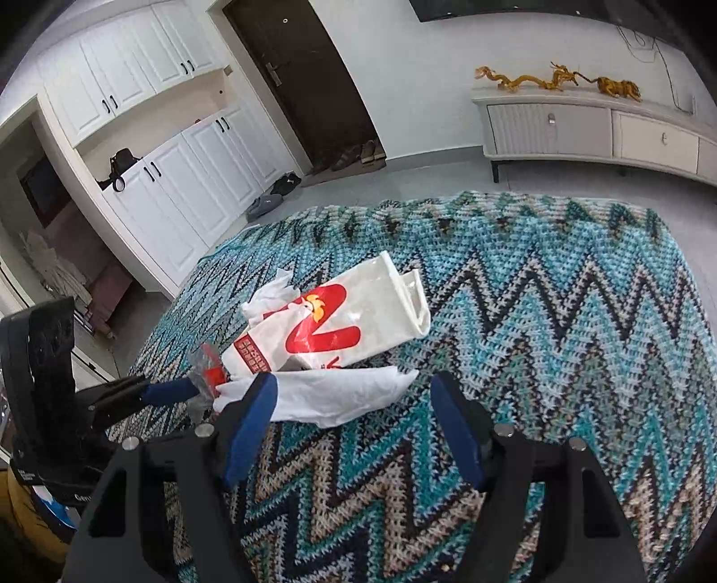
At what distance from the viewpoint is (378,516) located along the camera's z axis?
0.100m

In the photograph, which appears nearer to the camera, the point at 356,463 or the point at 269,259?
the point at 356,463

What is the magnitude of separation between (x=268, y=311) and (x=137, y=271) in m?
2.124

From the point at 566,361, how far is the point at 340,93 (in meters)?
2.301

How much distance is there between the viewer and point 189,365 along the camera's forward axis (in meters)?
0.235

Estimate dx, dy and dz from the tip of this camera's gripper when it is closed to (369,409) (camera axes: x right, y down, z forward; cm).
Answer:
(0.6, 1.7, 0.1)

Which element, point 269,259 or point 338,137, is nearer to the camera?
point 269,259

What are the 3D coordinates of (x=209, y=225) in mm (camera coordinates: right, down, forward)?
(-1026, -542, 1712)

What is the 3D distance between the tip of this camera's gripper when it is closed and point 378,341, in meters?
0.025

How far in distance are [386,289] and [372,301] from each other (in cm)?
1.1

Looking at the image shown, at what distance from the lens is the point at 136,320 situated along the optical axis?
194.2 centimetres

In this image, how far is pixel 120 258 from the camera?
1597mm

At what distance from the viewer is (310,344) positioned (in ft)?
0.532

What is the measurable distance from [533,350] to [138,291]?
344.1 centimetres

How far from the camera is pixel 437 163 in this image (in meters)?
1.369

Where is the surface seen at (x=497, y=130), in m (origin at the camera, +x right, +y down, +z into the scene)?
(0.583, -0.703, 0.854)

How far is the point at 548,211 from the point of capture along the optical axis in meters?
0.166

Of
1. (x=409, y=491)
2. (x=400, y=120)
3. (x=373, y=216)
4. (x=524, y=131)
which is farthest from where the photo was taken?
(x=400, y=120)

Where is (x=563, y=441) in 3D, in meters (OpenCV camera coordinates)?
(0.094, 0.063, 0.086)

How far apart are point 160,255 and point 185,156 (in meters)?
0.711

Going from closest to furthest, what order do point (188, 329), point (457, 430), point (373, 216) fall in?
point (457, 430), point (373, 216), point (188, 329)

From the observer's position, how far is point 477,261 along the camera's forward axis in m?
0.176

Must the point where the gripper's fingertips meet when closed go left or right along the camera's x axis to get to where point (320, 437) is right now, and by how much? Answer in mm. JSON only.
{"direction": "left", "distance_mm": 20}

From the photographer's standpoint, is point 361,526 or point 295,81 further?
point 295,81

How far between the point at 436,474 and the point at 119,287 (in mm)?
3601

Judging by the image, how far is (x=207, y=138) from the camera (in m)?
1.551

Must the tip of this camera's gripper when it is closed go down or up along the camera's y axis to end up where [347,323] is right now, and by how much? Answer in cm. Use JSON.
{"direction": "up", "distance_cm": 2.4}
